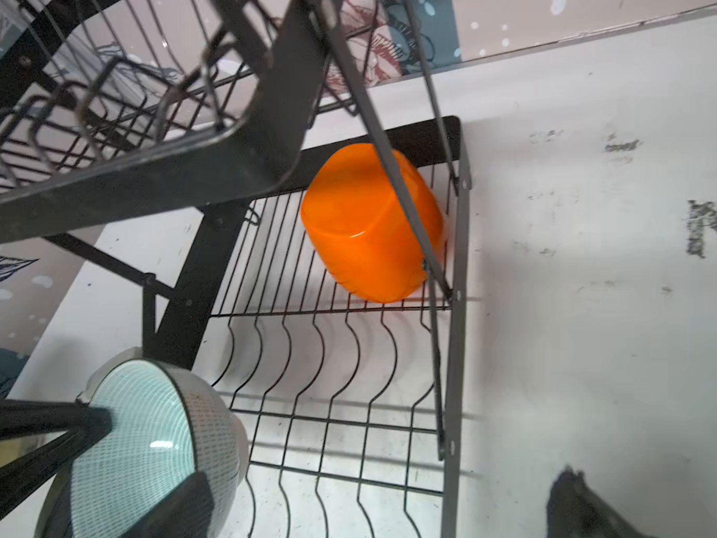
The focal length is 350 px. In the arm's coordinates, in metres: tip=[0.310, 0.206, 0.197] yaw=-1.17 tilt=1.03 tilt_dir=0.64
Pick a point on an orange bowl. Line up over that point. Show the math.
Orange bowl: pixel (357, 225)
Where the gripper would land: (477, 497)
Offset right in the image ≈ -0.047 m
Offset up in the image ≈ 0.160 m
Image right, in the arm's axes = (cos(yaw), sin(yaw)) = (cos(-1.17), sin(-1.17)) = (0.390, -0.921)
Image up, in the arm's axes = (-sin(yaw), cos(yaw)) = (0.921, 0.390)
Move = offset right * image right + offset up * image up = -0.047 * (0.390, -0.921) + 0.160 * (0.921, 0.390) = (0.129, 0.106) m
Target = tip + move = (0.310, 0.206) + (0.129, 0.106) = (0.439, 0.312) m
Distance to move = sqrt(0.129^2 + 0.106^2) = 0.167 m
Lined up already (within 0.02 m)? 0.167 >= 0.02, so no
